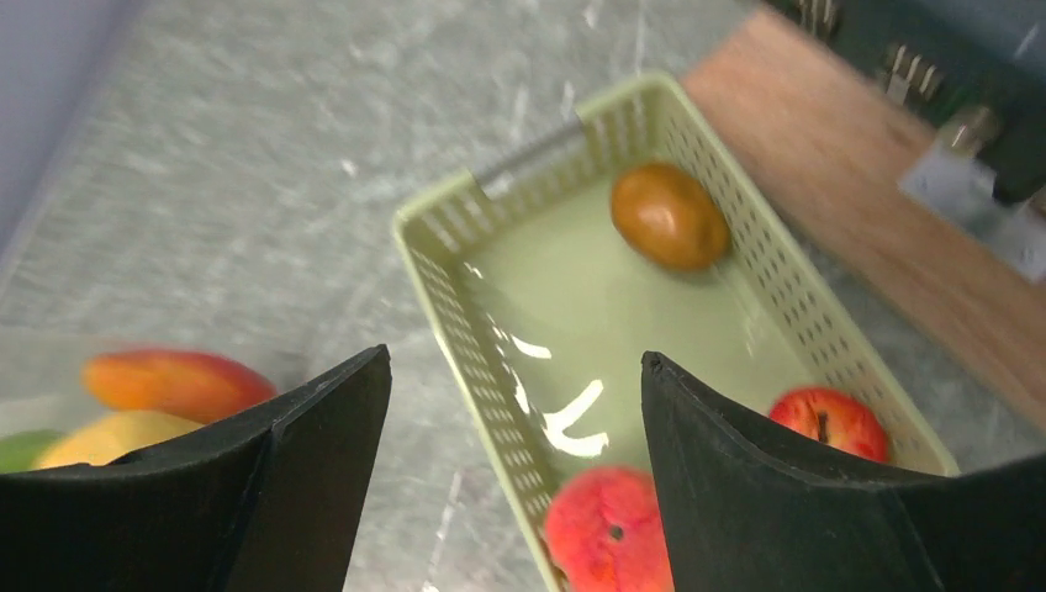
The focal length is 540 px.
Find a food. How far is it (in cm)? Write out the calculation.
Location: (670, 221)
Edge pixels: (624, 173), (712, 261)
Size in the image = √((712 - 624)² + (261 - 173)²) = 124 px
Actual size ≈ 8.4 cm
Depth = focal length · actual size / size in the image = 540 · 8.4 / 124 = 36.6 cm
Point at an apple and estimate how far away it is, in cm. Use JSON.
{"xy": [815, 410], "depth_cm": 29.3}
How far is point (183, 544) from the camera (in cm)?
6.2
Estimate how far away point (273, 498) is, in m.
0.083
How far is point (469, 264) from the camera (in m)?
0.427
